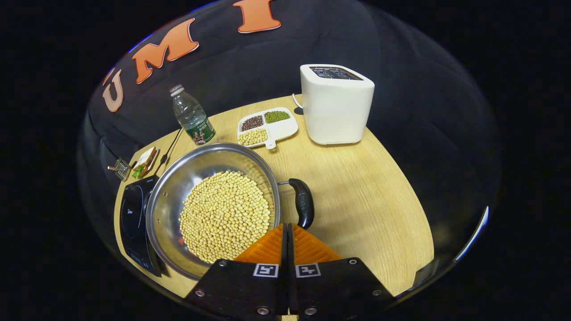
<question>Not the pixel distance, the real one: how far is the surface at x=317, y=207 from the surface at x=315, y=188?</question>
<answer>4 cm</answer>
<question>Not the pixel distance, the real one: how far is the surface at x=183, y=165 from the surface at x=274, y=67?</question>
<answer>52 cm</answer>
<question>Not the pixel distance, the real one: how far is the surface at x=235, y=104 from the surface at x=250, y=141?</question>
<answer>36 cm</answer>
